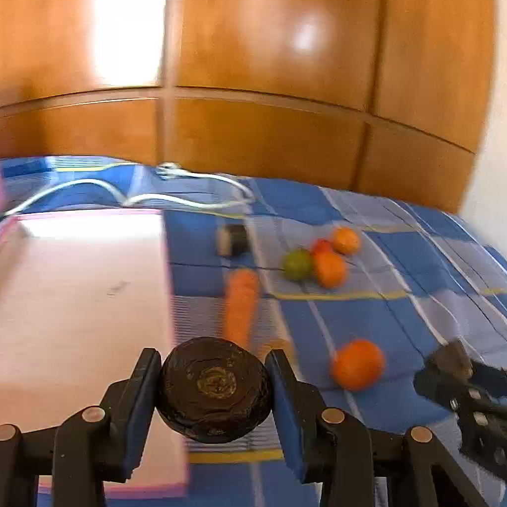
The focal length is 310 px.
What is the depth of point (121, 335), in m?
0.228
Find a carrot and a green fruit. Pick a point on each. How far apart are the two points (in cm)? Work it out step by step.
Carrot: at (242, 305), depth ≈ 24.2 cm
Green fruit: at (297, 266), depth ≈ 29.9 cm
Offset in the image plane ≈ 7.0 cm
Depth offset = 29.9 - 24.2 = 5.7 cm
Straight-line distance = sqrt(offset in the image plane^2 + depth offset^2) = sqrt(7.0^2 + 5.7^2) = 9.0 cm
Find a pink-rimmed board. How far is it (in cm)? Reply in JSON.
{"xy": [41, 328], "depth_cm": 22.1}
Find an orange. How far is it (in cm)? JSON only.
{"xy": [357, 363], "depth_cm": 18.8}
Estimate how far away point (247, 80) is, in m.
0.440
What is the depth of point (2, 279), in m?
0.255
